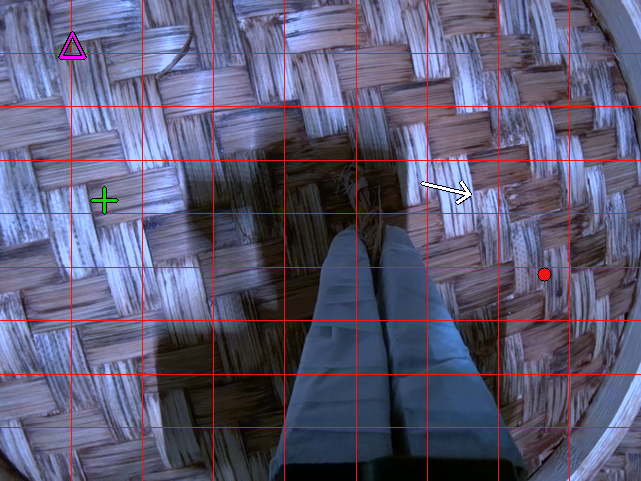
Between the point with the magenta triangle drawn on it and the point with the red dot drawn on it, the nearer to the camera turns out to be the point with the magenta triangle drawn on it.
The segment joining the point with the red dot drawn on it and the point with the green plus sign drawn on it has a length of 150 millimeters.
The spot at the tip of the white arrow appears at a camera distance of 146 millimeters.
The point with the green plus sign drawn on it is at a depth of 131 millimeters.
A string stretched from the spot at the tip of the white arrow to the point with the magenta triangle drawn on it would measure 129 millimeters.
